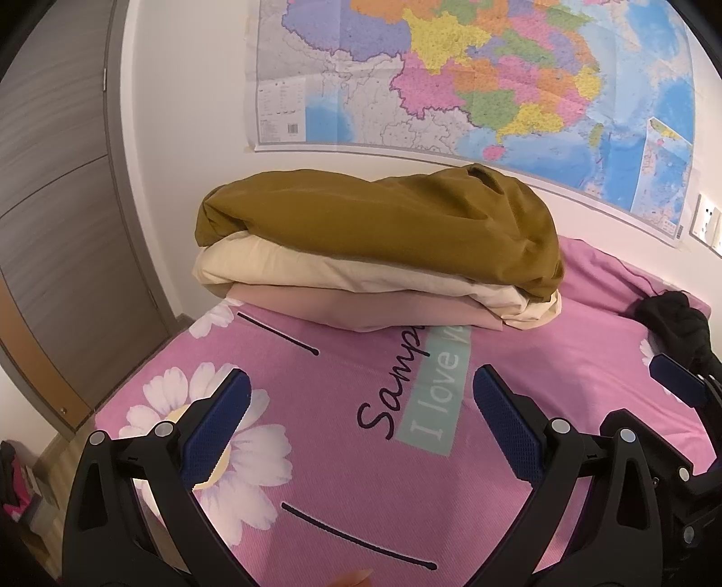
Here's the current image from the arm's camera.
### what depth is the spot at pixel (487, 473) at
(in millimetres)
I'd say 173mm.

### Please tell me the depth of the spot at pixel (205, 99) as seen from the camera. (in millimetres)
It's 520mm away.

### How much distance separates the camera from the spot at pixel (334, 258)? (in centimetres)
It's about 27.0cm away.

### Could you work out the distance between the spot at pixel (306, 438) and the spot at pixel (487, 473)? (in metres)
Estimated: 0.152m.

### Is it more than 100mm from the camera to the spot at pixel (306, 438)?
yes

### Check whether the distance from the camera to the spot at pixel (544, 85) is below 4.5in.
no

